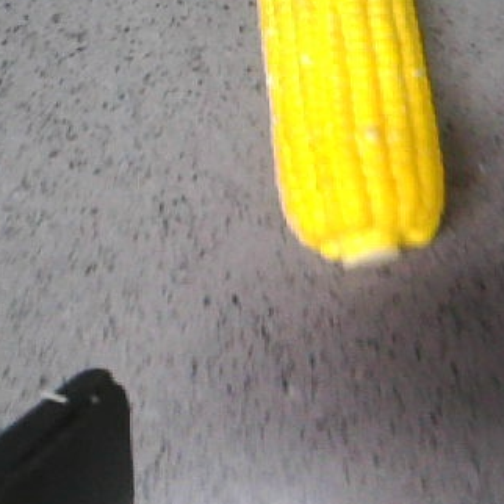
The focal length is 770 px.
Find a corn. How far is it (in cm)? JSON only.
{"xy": [348, 86], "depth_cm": 21.8}
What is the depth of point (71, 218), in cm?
25.5
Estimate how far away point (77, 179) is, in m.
0.258
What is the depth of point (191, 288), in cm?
25.1
